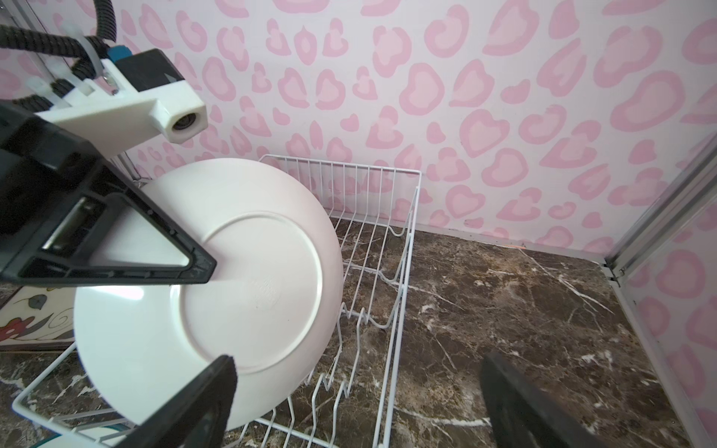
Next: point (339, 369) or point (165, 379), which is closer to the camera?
point (165, 379)
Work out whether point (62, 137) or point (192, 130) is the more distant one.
point (192, 130)
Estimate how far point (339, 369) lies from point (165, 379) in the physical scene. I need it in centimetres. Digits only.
24.0
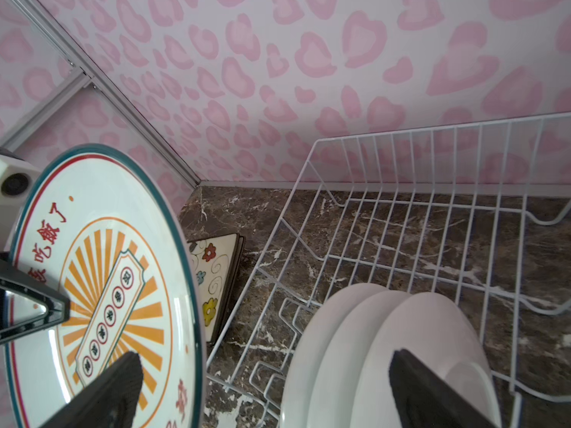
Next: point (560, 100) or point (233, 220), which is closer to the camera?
point (560, 100)
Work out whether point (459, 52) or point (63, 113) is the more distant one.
point (63, 113)
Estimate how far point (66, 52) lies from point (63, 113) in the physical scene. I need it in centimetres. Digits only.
12.8
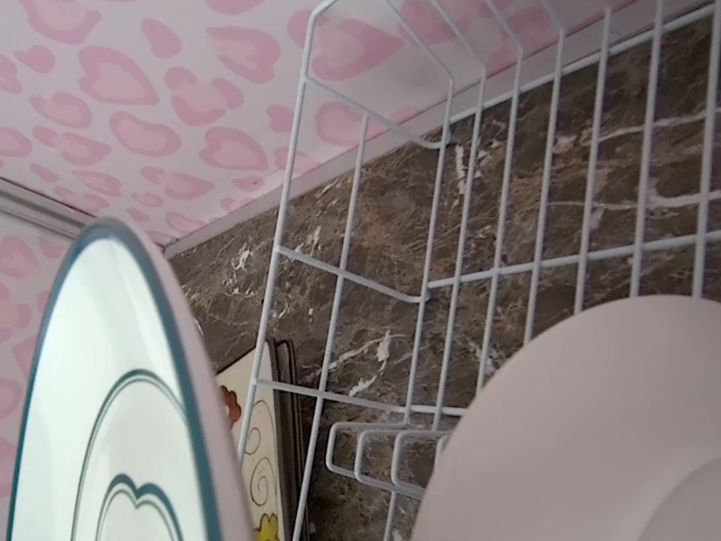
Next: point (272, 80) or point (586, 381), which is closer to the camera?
point (586, 381)
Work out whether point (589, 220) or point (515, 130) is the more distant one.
point (515, 130)
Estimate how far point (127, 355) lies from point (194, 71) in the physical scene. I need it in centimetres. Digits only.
40.3
